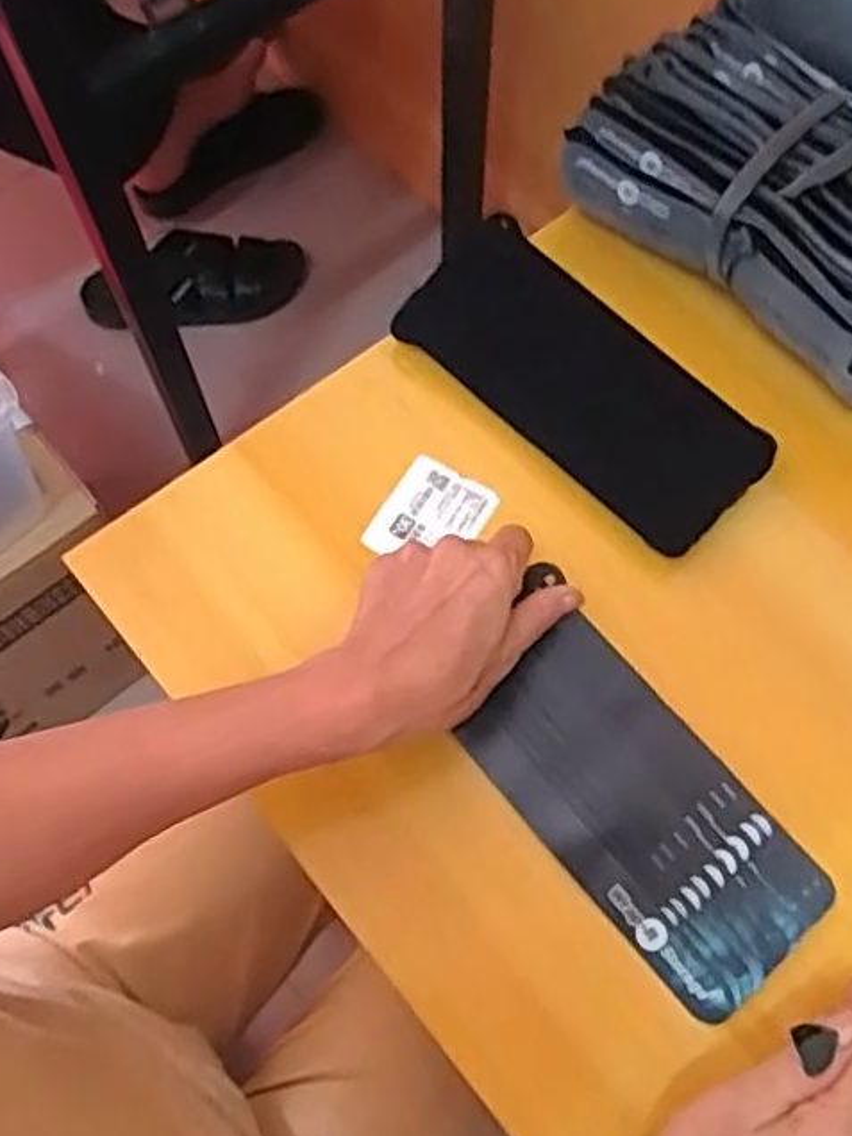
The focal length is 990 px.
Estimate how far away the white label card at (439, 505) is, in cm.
50.4
